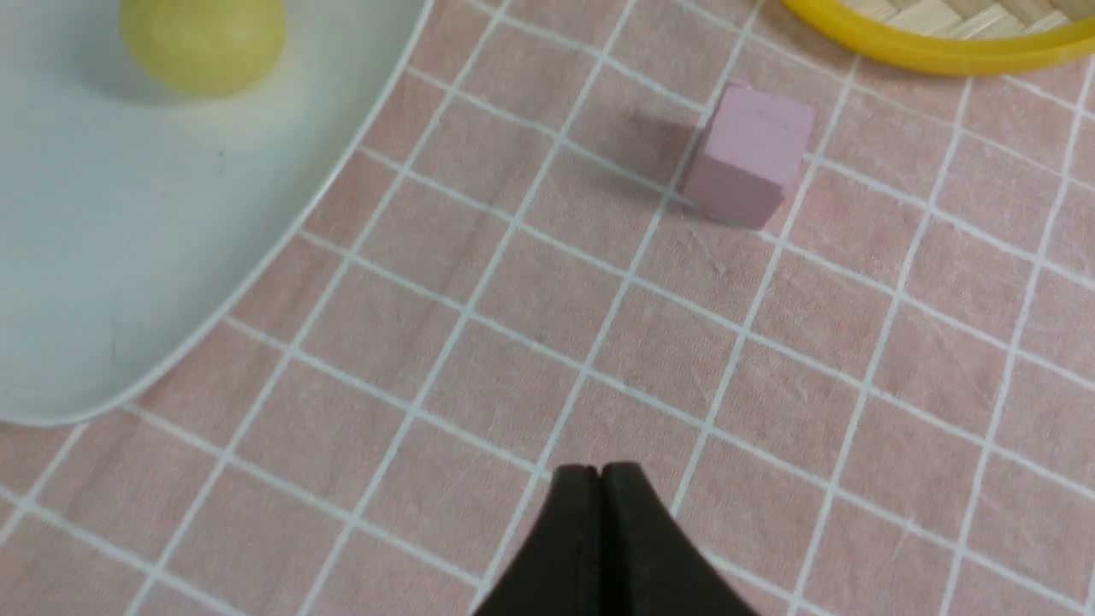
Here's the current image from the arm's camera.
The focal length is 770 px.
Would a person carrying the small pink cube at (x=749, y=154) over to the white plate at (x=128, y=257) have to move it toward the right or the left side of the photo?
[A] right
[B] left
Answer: [B]
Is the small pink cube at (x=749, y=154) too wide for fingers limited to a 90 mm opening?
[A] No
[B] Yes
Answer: [A]
